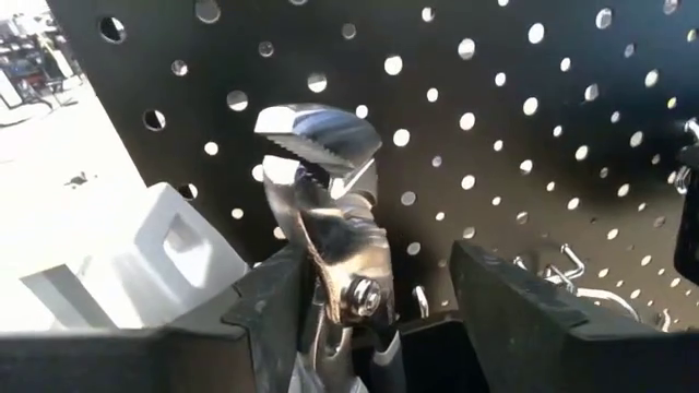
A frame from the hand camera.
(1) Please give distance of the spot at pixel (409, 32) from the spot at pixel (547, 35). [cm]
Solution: 5.2
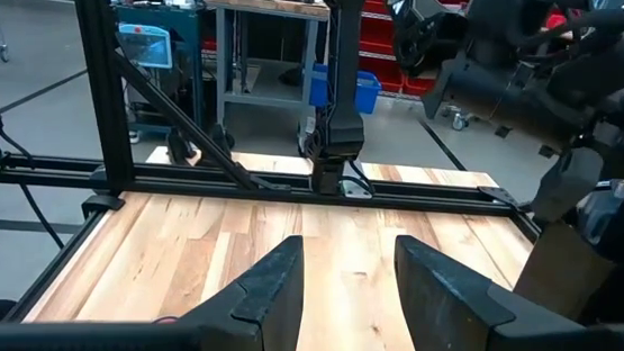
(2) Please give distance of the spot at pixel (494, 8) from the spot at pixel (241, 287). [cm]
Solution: 31.4
